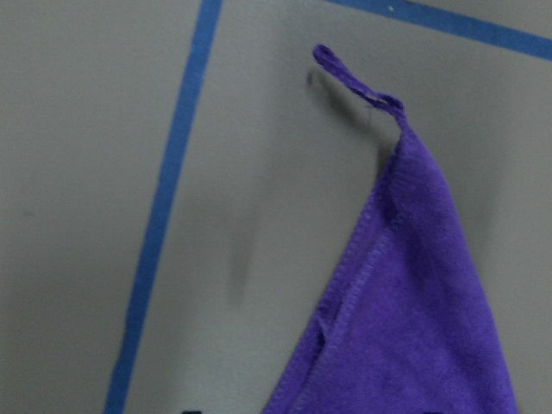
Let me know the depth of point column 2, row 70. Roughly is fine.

189 mm

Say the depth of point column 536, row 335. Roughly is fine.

208 mm

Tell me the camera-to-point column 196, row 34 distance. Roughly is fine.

190 mm

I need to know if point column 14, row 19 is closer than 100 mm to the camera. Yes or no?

No

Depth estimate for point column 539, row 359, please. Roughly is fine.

209 mm

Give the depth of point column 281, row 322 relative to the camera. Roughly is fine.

203 mm

